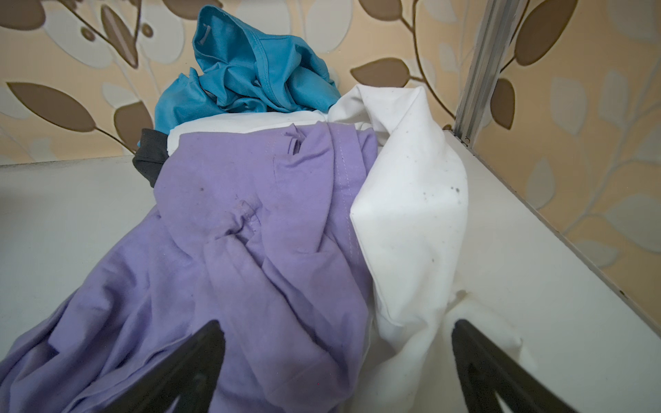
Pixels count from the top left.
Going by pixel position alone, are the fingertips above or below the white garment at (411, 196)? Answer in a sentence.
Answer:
The fingertips appear below the white garment at (411, 196) in the camera image.
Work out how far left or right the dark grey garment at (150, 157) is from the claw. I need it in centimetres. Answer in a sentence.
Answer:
The side offset from the fingertips to the dark grey garment at (150, 157) works out to 21.0 cm to the left.
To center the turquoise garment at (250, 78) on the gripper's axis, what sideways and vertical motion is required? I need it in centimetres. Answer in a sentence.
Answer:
In gripper coordinates, pointing the fingers straight at the turquoise garment at (250, 78) calls for a shift of 10.7 cm to the left and 8.5 cm up.
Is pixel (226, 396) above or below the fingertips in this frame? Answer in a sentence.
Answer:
Pixel (226, 396) appears below the fingertips in the frame.
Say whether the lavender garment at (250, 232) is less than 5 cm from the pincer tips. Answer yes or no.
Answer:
No.
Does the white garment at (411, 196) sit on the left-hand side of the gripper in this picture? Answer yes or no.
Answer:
No.
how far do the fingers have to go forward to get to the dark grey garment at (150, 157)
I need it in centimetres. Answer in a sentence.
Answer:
The remaining forward travel before the fingers are even with the dark grey garment at (150, 157) is 19.9 cm.
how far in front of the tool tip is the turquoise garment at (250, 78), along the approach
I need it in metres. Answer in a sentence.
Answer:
The forward offset of the turquoise garment at (250, 78) from the gripper's fingertips along the gripper's axis is 0.276 m.
